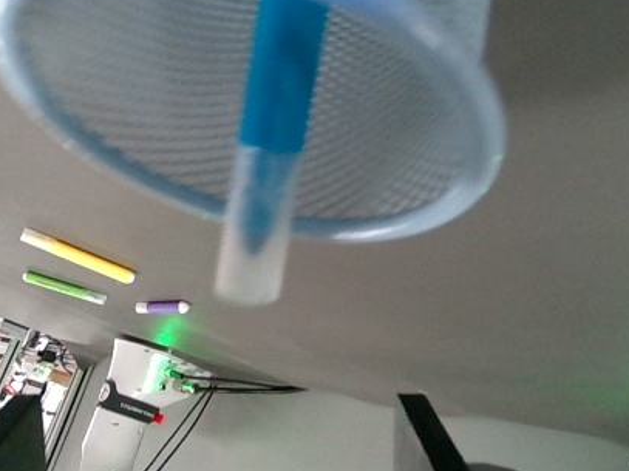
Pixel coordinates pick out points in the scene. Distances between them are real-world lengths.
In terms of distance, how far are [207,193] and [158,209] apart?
1.064 feet

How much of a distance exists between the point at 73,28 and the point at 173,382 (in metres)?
1.206

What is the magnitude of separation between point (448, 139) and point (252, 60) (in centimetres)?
4.2

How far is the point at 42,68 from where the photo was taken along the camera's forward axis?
0.102 metres

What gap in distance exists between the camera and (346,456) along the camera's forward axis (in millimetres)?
1084

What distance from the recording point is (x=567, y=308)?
16.80 inches

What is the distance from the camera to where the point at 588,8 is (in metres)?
0.187

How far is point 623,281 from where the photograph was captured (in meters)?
0.366

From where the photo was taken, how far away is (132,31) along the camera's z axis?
0.411ft

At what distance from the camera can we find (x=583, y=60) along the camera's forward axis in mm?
209

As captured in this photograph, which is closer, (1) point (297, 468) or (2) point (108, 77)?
(2) point (108, 77)

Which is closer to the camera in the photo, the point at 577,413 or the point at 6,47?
the point at 6,47

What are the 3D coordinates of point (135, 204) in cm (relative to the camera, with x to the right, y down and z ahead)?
(-14.0, -2.4, 45.5)

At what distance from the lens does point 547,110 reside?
0.237 metres

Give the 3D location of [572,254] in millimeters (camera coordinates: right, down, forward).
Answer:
(141, 10, 348)

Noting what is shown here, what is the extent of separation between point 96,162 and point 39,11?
0.040m

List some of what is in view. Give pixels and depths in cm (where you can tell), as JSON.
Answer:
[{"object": "pale blue cup", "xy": [243, 64]}, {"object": "blue marker", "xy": [282, 81], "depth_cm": 11.7}]

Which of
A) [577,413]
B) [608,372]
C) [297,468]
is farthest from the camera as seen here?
[297,468]
